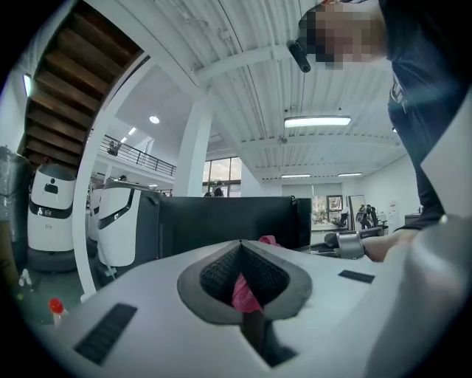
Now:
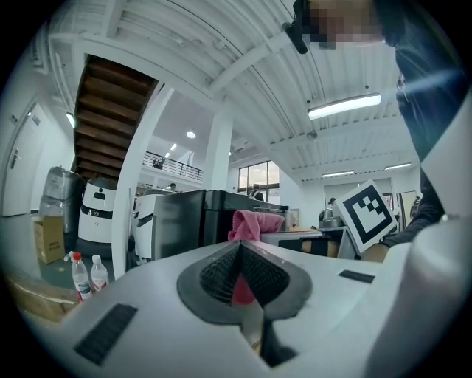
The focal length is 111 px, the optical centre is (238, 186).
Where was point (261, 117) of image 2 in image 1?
[239, 115]
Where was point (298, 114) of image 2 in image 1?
[273, 120]
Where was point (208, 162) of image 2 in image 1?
[183, 156]
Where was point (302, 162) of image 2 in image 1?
[266, 163]
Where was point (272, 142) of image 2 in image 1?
[243, 140]
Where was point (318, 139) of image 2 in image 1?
[285, 145]
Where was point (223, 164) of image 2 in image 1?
[200, 158]
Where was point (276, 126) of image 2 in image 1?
[250, 126]
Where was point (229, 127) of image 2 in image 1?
[209, 121]
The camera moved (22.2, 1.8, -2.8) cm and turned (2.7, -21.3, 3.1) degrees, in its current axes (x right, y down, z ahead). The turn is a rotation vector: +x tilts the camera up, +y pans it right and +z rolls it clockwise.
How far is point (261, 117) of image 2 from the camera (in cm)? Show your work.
Same point in image 1: (239, 115)
Lens distortion: too large to triangulate
Estimated depth ~ 192.9 cm
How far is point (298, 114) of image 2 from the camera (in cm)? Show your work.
Same point in image 1: (273, 120)
Lens distortion: too large to triangulate
Estimated depth ~ 171.9 cm
